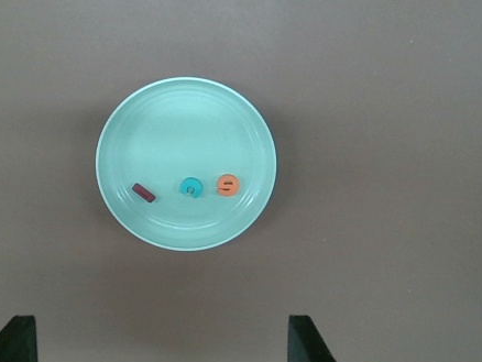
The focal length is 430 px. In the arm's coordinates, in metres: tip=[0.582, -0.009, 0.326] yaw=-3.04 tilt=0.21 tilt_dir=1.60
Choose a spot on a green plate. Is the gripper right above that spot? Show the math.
Green plate: at (181, 128)
Going straight down, the gripper lands at: (184, 132)
Error right in the picture ≈ -0.005 m
Error up in the picture ≈ 0.004 m
Picture right, in the arm's axes = (cos(yaw), sin(yaw)) = (cos(-3.04), sin(-3.04)) = (-0.995, -0.101)
Picture up, in the arm's axes = (-sin(yaw), cos(yaw)) = (0.101, -0.995)
Move = error right × picture right + error up × picture up = -0.005 × (-0.995, -0.101) + 0.004 × (0.101, -0.995) = (0.005, -0.003) m
Target = tip + move = (0.582, -0.009) + (0.005, -0.003) = (0.587, -0.012) m
Distance to move = √(0.005² + (-0.003)²) = 0.006 m
Lined up (within 0.02 m)? 0.006 < 0.02, so yes
